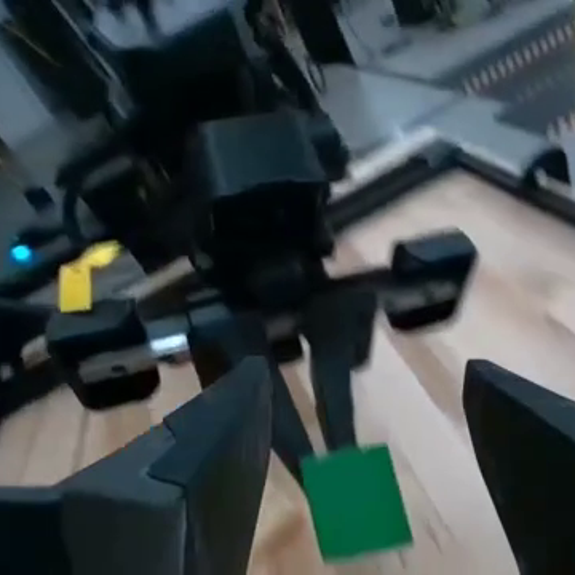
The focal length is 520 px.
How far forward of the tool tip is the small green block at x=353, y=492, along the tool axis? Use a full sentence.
Along the tool axis, the small green block at x=353, y=492 sits beyond the tool tip by 30 mm.
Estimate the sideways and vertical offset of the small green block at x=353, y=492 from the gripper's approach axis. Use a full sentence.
The in-plane displacement from the gripper axis to the small green block at x=353, y=492 amounts to 2 mm to the left and 57 mm down.
